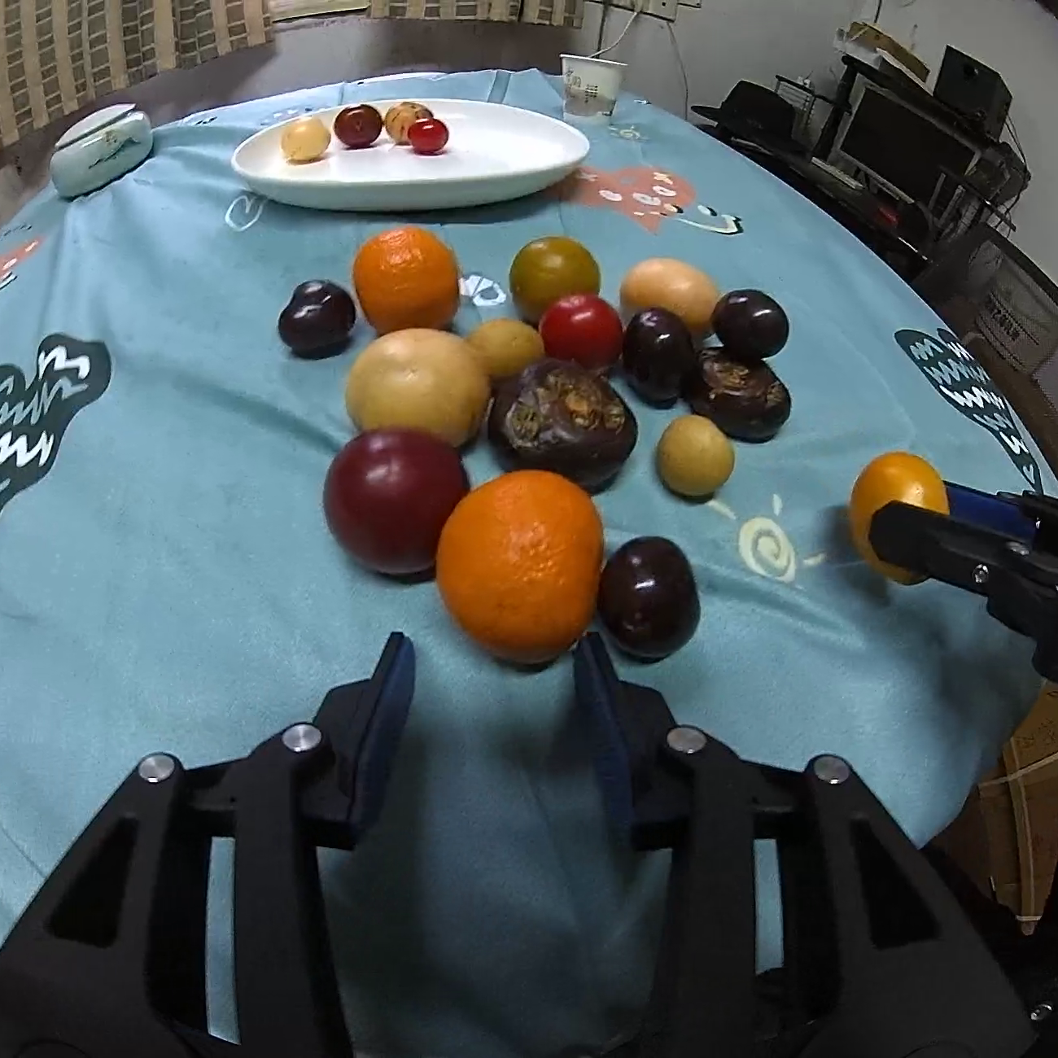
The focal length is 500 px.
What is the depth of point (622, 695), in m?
0.092
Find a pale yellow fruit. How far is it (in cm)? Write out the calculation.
Pixel: (423, 380)
Edge pixels: (349, 372), (489, 395)
Span in pixels = √((489 − 349)² + (395 − 372)²) = 142 px
Real span ≈ 4.3 cm
Distance = focal length × real span ÷ span in pixels = 500 × 4.3 ÷ 142 = 15.1 cm
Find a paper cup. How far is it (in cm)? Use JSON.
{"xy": [586, 101], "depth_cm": 39.0}
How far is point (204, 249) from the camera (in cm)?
23.1
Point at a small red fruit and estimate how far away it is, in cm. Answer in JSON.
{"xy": [582, 328], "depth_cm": 16.8}
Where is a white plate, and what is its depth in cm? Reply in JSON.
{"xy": [504, 152], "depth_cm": 31.8}
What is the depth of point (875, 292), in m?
0.270
